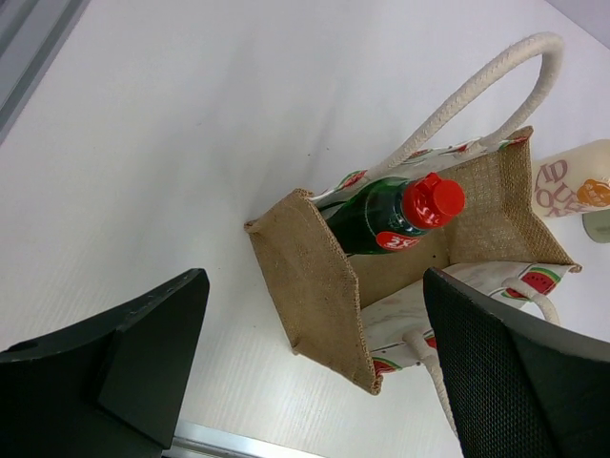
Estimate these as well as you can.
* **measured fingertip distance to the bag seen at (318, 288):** 10 cm.
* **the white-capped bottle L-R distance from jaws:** 29 cm right.
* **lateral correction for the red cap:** Right.
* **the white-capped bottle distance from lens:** 41 cm.
